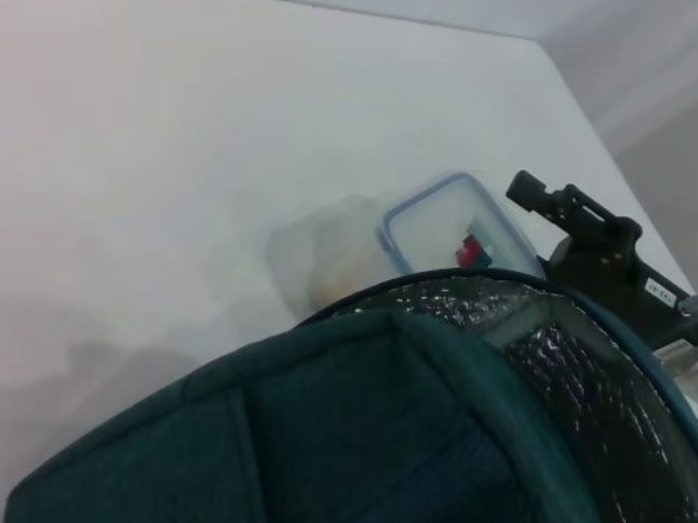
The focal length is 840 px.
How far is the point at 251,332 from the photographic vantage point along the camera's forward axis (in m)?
0.405

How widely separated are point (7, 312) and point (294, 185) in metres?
0.199

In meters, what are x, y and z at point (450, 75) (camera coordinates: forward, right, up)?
(0.680, 0.081, 0.149)

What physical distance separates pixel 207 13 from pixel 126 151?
134 millimetres

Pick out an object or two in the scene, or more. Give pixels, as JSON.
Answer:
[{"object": "white label", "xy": [657, 287]}]

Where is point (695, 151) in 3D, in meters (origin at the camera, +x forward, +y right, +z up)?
(1.468, 0.601, 0.190)

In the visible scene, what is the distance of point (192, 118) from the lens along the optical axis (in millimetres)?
452

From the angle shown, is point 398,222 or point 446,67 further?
point 446,67

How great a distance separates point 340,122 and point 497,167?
17.4 cm

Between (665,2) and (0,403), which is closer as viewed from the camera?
(0,403)

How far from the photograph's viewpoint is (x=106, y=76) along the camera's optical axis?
42.3cm

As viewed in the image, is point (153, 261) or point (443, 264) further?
point (443, 264)

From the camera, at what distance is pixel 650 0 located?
2.908 ft

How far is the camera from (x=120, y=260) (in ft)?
1.223

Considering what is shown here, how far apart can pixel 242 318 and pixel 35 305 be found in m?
0.101

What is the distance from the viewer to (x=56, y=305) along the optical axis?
0.339 metres

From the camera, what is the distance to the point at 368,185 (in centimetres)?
53.6

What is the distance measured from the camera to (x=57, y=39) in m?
0.412
